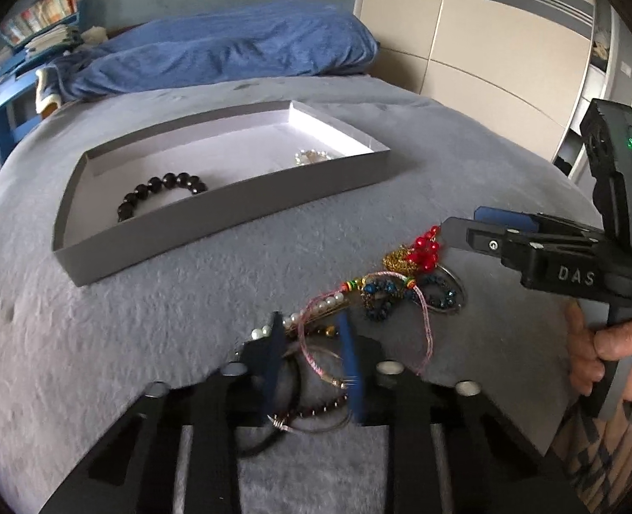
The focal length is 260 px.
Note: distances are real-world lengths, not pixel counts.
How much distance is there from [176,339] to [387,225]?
16.9 cm

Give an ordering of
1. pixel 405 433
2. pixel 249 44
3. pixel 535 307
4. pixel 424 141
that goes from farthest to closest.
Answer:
pixel 249 44 > pixel 424 141 > pixel 535 307 > pixel 405 433

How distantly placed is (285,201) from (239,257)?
0.191 feet

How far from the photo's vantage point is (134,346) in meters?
0.109

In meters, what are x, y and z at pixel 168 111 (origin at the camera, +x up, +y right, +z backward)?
(0.282, -0.284, -0.390)

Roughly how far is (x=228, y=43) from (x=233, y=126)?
0.746 meters

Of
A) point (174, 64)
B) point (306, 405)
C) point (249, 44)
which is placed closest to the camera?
point (306, 405)

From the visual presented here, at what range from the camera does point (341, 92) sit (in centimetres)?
58.9

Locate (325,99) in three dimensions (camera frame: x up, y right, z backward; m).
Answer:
(0.349, 0.023, -0.508)

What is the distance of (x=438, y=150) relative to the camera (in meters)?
0.358

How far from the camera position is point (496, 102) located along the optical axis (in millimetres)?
881

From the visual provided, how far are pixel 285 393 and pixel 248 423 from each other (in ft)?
0.151

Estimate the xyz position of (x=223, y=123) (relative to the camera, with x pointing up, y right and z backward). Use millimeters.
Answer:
(170, -117, -288)

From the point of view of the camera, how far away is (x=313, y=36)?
2.431ft

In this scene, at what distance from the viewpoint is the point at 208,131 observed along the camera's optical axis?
0.282 metres

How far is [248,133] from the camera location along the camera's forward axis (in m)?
0.300

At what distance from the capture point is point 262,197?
0.580ft

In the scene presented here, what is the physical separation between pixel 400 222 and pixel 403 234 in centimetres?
1.6

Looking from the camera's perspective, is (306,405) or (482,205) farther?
(482,205)

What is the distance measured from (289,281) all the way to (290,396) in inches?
2.69

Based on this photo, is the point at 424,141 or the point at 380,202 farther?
the point at 424,141

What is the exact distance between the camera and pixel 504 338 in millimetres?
135

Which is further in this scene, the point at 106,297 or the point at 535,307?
the point at 535,307
